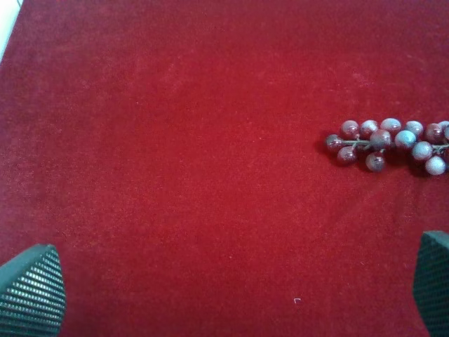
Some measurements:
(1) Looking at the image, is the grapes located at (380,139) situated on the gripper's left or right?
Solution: right
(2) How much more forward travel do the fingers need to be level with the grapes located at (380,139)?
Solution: 11.1 inches
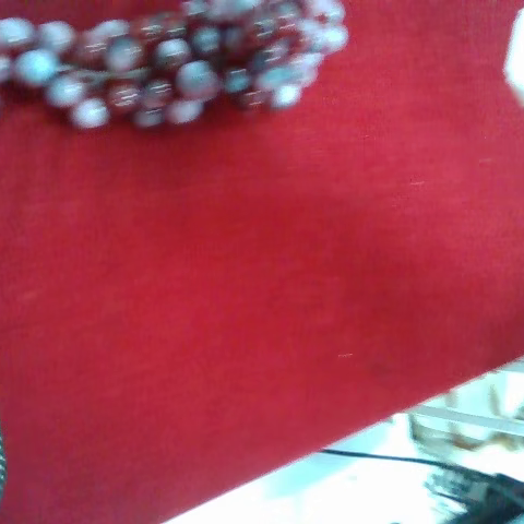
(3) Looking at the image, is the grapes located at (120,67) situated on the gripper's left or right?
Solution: left
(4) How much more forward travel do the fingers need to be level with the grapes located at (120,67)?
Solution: 11.2 inches
